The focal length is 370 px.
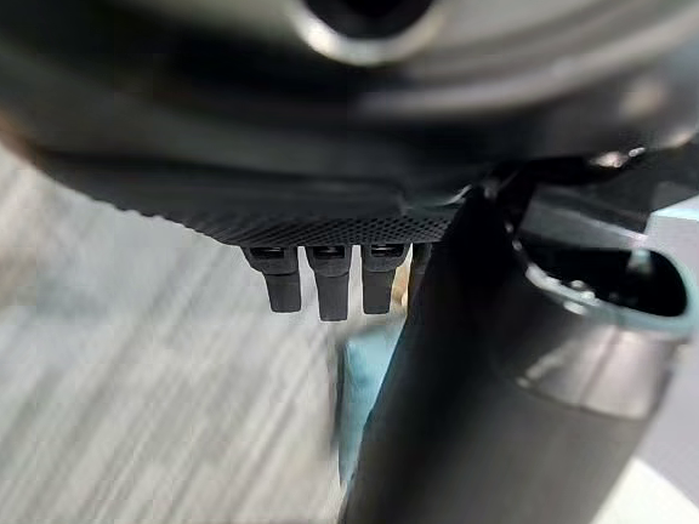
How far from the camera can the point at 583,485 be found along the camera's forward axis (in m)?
0.058

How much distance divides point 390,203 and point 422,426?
4.3 centimetres

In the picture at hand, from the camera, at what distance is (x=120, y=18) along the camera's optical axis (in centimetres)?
4.5

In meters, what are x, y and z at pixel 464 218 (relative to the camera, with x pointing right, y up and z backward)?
(0.021, 0.008, -0.067)

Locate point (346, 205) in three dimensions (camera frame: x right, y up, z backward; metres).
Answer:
(0.000, 0.010, -0.068)

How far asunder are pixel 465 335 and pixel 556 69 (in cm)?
3.9

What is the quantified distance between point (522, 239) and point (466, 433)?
0.114 feet

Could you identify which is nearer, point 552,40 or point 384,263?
point 552,40

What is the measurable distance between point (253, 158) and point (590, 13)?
0.155 feet

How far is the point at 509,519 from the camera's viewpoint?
63 millimetres

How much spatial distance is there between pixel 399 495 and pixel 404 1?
0.085 metres

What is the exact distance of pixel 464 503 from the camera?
65 mm

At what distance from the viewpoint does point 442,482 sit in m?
0.066

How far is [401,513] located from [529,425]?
38 millimetres

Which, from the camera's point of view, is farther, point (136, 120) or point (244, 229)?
point (244, 229)

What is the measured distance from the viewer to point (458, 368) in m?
0.061

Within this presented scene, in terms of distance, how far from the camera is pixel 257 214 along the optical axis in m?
0.073

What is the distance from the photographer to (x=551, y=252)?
63mm

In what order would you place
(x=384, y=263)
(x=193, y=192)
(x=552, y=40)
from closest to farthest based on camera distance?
(x=552, y=40) → (x=193, y=192) → (x=384, y=263)

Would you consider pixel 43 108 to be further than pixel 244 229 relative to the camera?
No

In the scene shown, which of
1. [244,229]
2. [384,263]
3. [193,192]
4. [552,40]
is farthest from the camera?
[384,263]

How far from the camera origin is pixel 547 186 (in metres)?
0.058

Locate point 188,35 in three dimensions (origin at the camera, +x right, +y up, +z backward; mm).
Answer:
(-19, 27, -46)
